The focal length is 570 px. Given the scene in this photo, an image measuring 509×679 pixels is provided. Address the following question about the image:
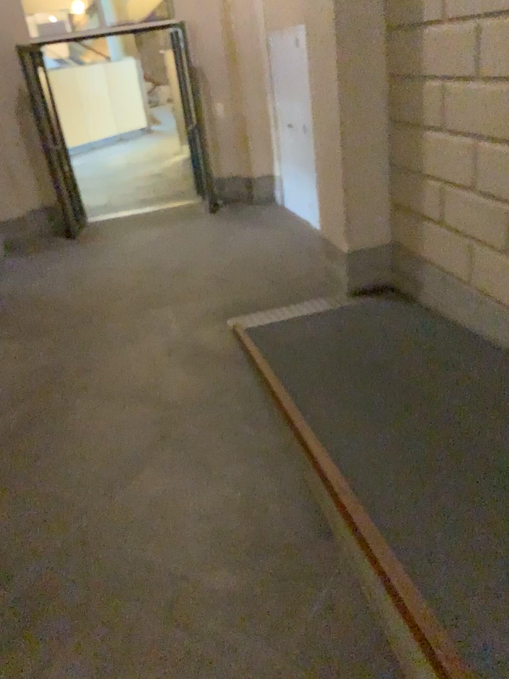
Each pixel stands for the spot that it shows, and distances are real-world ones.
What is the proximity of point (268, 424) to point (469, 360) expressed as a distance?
1114 millimetres

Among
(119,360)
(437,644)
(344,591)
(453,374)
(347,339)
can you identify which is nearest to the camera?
(437,644)

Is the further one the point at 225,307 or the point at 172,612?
the point at 225,307

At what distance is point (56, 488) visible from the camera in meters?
2.76

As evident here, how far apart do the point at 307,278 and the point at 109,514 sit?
2756 millimetres

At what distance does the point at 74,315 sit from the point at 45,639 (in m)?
3.03

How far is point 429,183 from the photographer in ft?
11.5

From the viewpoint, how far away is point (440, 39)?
3.02m

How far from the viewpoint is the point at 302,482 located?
100 inches

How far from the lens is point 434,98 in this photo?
3211 millimetres

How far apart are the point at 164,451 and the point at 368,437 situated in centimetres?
105

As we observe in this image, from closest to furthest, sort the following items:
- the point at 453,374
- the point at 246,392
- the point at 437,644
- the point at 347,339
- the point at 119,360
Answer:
the point at 437,644
the point at 453,374
the point at 246,392
the point at 347,339
the point at 119,360

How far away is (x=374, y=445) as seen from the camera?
2424 millimetres

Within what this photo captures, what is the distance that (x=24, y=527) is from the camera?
8.32 ft

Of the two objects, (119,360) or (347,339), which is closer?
(347,339)

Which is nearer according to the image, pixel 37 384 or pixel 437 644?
pixel 437 644

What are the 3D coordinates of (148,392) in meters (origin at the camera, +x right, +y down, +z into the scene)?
(-0.63, 0.37, 3.46)

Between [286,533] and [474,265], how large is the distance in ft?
6.10

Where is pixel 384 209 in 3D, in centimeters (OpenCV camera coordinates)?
(96, -90, 420)

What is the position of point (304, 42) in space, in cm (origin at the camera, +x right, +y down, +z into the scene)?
(36, -201, 397)

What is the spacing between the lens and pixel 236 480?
104 inches

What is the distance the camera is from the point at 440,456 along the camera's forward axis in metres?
2.28

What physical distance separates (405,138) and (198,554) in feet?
9.21
